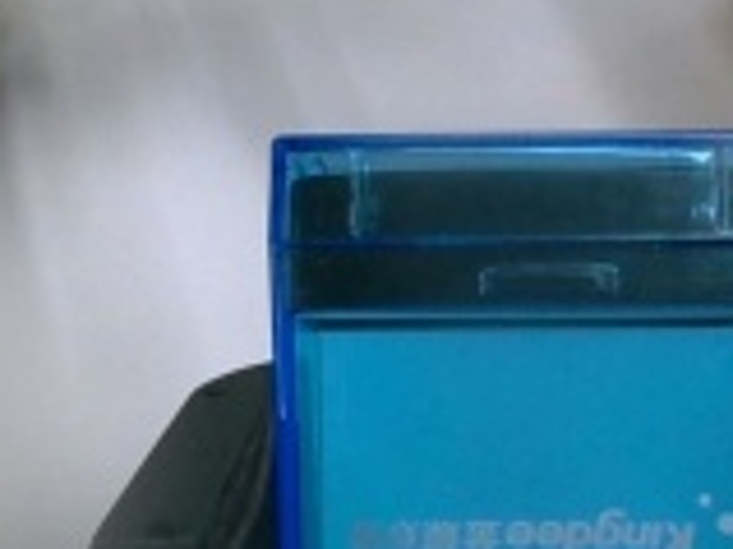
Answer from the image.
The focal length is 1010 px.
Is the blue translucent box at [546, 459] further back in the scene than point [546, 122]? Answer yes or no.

no

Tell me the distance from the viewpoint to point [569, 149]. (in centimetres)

7.7

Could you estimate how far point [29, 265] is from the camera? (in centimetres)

33.7

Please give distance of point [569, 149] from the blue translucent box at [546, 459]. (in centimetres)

2.4

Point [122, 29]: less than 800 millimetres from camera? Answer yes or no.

yes

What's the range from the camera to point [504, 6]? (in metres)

0.392

